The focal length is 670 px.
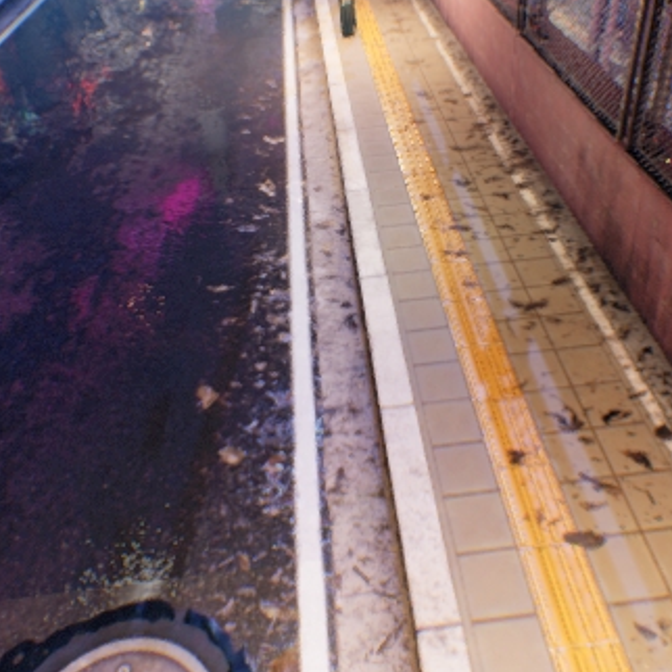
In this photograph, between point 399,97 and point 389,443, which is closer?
point 389,443

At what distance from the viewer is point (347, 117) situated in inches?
302

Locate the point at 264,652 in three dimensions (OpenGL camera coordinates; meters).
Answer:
(-0.35, -1.56, -3.68)

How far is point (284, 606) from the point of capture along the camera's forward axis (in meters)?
3.83

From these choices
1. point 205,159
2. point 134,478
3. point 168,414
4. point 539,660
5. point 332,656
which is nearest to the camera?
point 539,660

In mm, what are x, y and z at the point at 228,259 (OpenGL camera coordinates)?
(-979, 741, -6150)

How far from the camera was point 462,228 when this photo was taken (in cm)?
585

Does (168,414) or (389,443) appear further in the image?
(168,414)

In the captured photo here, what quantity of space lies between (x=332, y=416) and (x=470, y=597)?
5.10 ft

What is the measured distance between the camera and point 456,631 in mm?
3441

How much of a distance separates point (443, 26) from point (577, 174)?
17.9ft

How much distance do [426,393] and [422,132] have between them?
151 inches

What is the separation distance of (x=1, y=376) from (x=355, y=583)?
3196 millimetres

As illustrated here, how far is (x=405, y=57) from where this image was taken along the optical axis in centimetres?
898

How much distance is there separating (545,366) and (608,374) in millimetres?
405

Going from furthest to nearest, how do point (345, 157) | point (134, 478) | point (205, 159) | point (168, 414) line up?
point (205, 159)
point (345, 157)
point (168, 414)
point (134, 478)

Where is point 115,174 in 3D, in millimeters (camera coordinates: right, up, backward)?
(-2505, 1890, -7528)

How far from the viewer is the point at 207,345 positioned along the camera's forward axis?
534 cm

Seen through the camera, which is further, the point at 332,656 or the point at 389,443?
the point at 389,443

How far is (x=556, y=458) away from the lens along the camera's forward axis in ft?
13.4

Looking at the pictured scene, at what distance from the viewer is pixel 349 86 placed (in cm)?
836

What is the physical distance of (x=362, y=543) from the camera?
403 centimetres

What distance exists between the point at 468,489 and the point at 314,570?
3.21 feet
